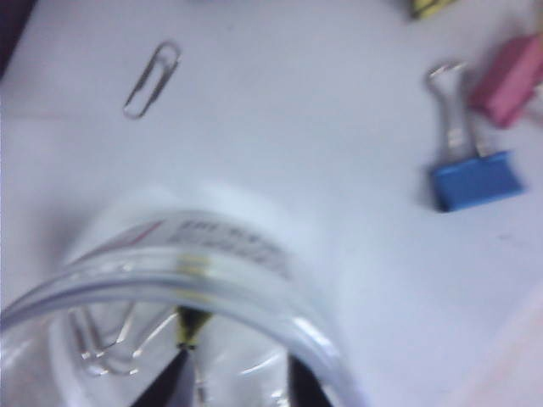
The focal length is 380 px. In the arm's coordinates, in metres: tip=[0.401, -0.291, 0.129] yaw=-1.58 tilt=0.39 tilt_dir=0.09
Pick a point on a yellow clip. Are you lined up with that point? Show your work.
Yellow clip: at (192, 326)
Spot straight below the gripper: (255, 303)
Offset right in the image ~ -0.023 m
Offset up in the image ~ -0.010 m
Image right, in the arm's axes = (cos(yaw), sin(yaw)) = (cos(-1.58), sin(-1.58)) = (-0.009, -1.000)
Image up, in the arm's axes = (-sin(yaw), cos(yaw)) = (1.000, -0.009)
Move = offset right * image right + offset up * image up = -0.023 * (-0.009, -1.000) + (-0.010) * (1.000, -0.009) = (-0.010, 0.023) m
New position = tip + move = (0.401, -0.291) + (-0.010, 0.023) = (0.391, -0.268) m
Distance to move = sqrt((-0.010)**2 + 0.023**2) = 0.025 m
Lined up (within 0.02 m)? 0.025 >= 0.02, so no
